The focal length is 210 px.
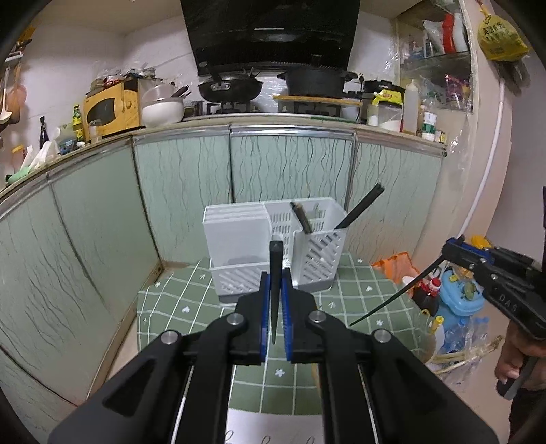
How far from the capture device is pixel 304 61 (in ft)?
2.983

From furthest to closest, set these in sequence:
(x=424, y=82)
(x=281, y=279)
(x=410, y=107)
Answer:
(x=424, y=82) > (x=410, y=107) > (x=281, y=279)

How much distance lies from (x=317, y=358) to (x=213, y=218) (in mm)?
290

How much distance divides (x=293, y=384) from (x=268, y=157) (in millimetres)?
685

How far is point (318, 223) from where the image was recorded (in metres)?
0.423

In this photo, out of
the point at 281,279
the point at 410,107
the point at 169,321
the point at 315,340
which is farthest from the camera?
the point at 410,107

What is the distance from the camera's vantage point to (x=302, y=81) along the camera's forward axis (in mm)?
769

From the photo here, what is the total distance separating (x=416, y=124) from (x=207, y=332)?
3.212ft

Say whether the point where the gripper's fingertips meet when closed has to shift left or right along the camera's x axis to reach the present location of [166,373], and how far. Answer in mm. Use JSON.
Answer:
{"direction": "left", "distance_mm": 33}

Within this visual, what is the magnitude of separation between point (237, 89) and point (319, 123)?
0.421 meters

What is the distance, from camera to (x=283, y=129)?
672 millimetres

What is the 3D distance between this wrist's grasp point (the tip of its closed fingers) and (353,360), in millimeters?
81

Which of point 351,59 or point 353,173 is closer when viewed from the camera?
point 353,173

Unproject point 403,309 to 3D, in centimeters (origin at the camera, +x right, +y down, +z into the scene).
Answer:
(28.3, 17.8, 36.7)

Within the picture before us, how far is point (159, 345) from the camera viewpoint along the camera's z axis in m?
0.058

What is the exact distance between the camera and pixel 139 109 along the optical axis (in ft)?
2.591

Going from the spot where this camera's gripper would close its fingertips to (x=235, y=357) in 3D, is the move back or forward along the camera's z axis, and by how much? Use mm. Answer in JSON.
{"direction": "back", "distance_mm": 65}

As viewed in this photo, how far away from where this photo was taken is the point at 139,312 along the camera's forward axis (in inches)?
14.51

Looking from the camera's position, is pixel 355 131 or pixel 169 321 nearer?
pixel 169 321

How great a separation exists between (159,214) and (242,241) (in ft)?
2.371

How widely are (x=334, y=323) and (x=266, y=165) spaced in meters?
0.722

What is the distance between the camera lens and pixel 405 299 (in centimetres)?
39.0

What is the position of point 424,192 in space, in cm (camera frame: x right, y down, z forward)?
(65.6, -15.1, 72.8)

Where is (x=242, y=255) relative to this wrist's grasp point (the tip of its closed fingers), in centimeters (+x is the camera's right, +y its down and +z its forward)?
(-5.3, 1.4, 22.6)

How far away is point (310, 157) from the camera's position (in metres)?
0.716

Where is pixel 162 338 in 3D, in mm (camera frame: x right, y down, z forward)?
(-41, 41, 61)
